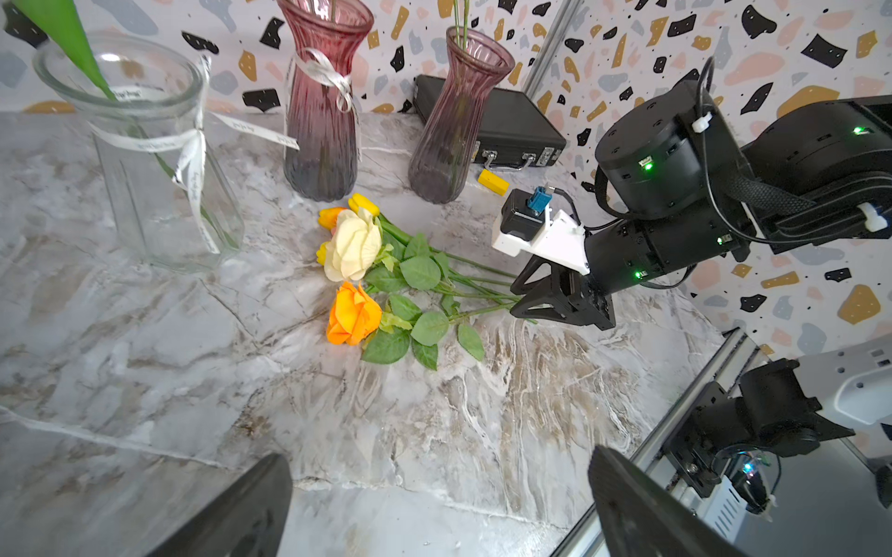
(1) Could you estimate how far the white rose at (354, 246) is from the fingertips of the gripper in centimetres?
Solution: Around 28.7 centimeters, I'd say.
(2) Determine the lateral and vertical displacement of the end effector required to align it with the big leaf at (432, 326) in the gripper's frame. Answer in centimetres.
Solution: The in-plane displacement from the gripper axis to the big leaf at (432, 326) amounts to 1.0 centimeters left and 12.2 centimeters down.
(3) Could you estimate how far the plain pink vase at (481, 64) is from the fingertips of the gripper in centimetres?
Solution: Around 42.9 centimeters, I'd say.
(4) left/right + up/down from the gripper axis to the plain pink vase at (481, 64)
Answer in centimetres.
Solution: It's 5.1 centimeters right and 14.7 centimeters up.
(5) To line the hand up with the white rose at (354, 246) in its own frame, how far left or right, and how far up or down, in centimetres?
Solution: It's 9.6 centimeters left and 2.9 centimeters down in the gripper's frame.
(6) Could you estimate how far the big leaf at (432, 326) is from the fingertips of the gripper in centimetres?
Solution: Around 28.9 centimeters, I'd say.
